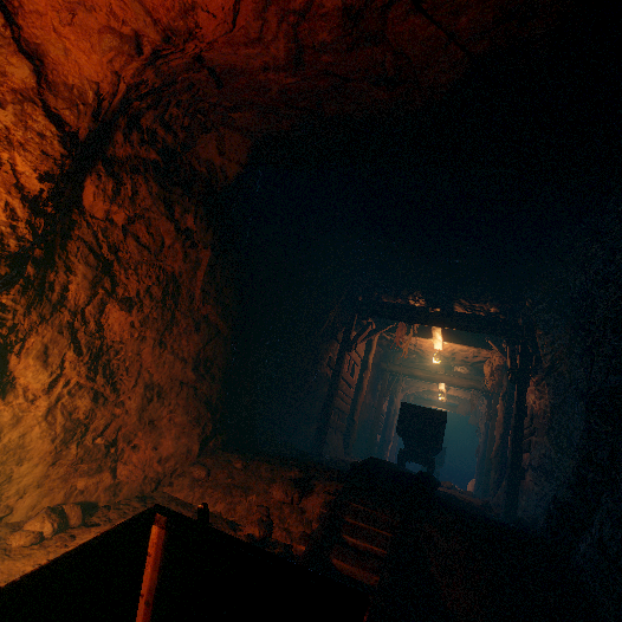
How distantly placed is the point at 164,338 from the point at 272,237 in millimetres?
2976

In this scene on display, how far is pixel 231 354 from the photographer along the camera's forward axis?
5663 millimetres

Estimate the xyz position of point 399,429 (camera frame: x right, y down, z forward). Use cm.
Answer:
(202, 270, 860)

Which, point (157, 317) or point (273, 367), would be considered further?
point (273, 367)

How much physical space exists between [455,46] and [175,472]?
5218 mm

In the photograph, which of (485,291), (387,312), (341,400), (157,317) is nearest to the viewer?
(157,317)

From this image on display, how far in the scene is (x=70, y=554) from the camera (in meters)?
1.41

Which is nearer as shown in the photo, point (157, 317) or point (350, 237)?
point (157, 317)

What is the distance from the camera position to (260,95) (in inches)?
147

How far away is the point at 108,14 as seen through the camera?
8.18 ft

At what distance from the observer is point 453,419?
30161 millimetres

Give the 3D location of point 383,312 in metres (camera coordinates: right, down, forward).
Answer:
(1.85, 0.04, 9.46)

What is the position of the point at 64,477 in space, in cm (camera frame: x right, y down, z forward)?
(-251, 169, 402)

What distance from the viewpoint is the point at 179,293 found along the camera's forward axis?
475cm

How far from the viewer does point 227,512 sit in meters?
4.37

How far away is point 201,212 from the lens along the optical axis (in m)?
4.69

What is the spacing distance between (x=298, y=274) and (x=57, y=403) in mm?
4626

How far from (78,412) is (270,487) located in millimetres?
2190

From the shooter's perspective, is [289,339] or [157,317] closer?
[157,317]

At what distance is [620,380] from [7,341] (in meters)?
6.02

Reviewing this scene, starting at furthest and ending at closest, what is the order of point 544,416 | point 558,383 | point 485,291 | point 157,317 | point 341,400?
point 341,400 > point 485,291 > point 544,416 > point 558,383 > point 157,317

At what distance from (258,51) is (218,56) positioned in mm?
353

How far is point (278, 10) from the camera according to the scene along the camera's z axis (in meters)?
2.56
